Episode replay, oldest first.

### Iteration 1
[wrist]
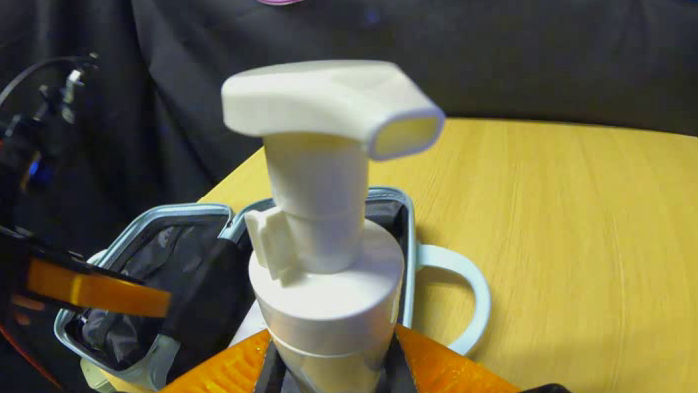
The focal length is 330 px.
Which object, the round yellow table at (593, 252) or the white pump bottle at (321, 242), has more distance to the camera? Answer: the round yellow table

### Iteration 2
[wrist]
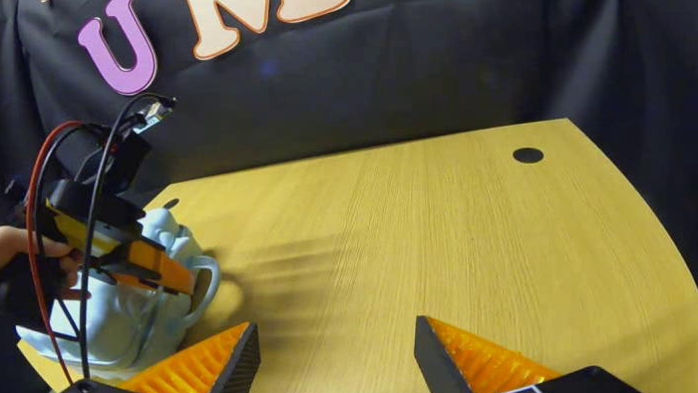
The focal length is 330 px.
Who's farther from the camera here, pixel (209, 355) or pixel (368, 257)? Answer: pixel (368, 257)
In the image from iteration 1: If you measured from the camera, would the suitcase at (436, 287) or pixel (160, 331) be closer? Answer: pixel (160, 331)
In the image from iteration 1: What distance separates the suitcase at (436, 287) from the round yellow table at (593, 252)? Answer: 20 centimetres
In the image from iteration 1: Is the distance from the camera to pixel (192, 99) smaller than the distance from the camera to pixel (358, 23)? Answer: no
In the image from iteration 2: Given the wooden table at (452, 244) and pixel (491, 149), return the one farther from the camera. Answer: pixel (491, 149)
